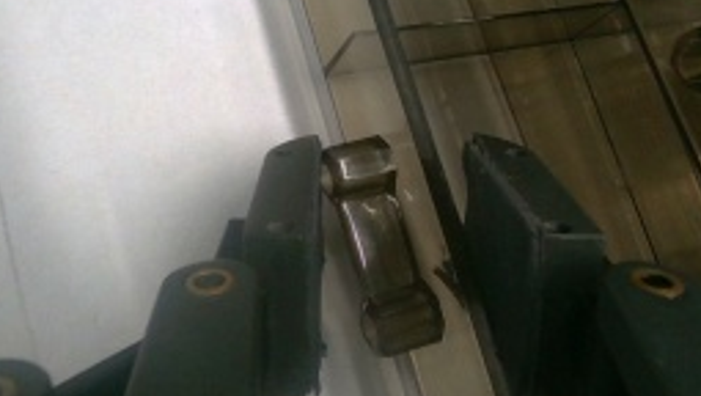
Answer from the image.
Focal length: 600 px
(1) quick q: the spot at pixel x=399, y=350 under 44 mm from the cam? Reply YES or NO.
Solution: NO.
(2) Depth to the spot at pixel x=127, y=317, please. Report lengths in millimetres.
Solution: Somewhere near 100 mm.
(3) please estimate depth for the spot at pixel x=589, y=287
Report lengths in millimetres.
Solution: About 72 mm.
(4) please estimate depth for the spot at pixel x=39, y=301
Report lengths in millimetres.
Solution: Depth: 95 mm.
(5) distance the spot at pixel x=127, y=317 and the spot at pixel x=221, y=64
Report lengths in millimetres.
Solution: About 50 mm.
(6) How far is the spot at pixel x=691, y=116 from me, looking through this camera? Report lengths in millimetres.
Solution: 95 mm, roughly.
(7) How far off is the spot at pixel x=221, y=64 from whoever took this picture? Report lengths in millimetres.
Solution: 115 mm or so.
